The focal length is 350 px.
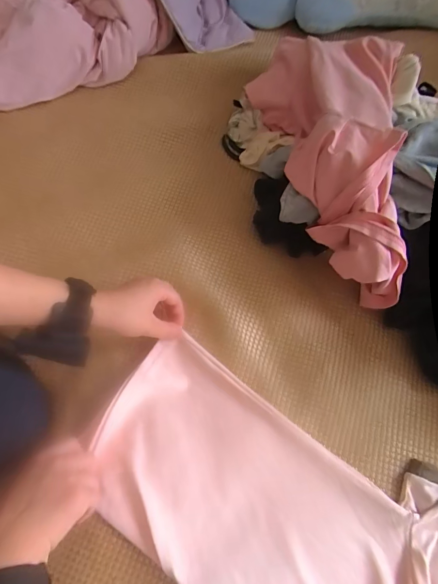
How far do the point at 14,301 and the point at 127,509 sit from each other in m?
0.240

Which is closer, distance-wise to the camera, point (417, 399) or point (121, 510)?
point (121, 510)

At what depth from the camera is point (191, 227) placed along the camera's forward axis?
19.96 inches

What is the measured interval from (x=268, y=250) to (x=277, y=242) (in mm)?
19

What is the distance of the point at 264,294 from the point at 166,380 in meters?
0.170

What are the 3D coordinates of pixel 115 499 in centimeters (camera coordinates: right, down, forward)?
(-10.8, 21.7, 36.3)

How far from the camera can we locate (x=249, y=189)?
551 mm

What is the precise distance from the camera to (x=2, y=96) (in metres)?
0.564

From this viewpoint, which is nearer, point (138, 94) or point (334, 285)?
point (334, 285)

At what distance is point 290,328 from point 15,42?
59.6cm

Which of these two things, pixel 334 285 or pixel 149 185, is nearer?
pixel 334 285

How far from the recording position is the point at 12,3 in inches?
24.46

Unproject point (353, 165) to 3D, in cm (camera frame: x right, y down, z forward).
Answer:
(15.1, -14.1, 38.9)

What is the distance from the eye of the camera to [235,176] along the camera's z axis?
0.565m

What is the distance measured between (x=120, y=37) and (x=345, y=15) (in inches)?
17.41

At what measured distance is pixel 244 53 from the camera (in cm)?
66.5

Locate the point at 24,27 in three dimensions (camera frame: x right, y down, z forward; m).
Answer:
(-0.299, -0.406, 0.535)

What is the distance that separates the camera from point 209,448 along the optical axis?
1.290 ft

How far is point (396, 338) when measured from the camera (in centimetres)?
46.1

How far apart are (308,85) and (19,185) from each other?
0.455 meters

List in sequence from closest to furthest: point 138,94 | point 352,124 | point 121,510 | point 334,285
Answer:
point 121,510
point 352,124
point 334,285
point 138,94

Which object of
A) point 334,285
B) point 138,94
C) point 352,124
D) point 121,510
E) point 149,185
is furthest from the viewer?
point 138,94

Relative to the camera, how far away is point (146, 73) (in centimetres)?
63.9
